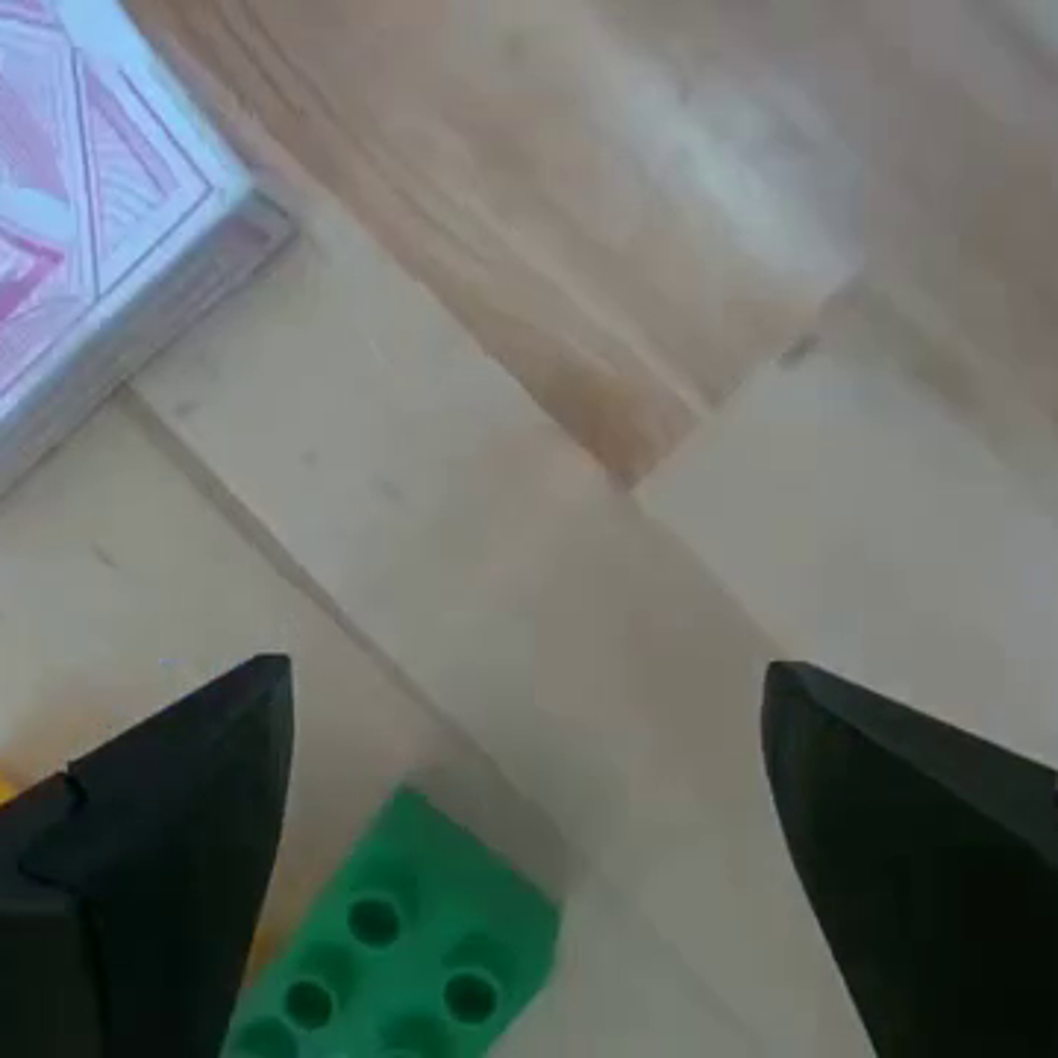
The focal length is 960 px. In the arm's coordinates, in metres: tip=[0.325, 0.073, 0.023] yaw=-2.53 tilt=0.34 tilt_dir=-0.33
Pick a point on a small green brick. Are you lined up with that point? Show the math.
Small green brick: pixel (404, 980)
Going straight down, the gripper lands at: (562, 636)
Offset right in the image ≈ -0.020 m
Offset up in the image ≈ -0.046 m
Image right, in the arm's axes = (cos(yaw), sin(yaw)) = (cos(-2.53), sin(-2.53)) = (-0.819, -0.574)
Image up, in the arm's axes = (-sin(yaw), cos(yaw)) = (0.574, -0.819)
Move = offset right × image right + offset up × image up = -0.020 × (-0.819, -0.574) + (-0.046) × (0.574, -0.819) = (-0.010, 0.049) m
New position = tip + move = (0.325, 0.073) + (-0.010, 0.049) = (0.315, 0.122) m
Distance to move = √((-0.010)² + 0.049²) = 0.050 m
Lined up (within 0.02 m)? 0.050 ≥ 0.02, so no
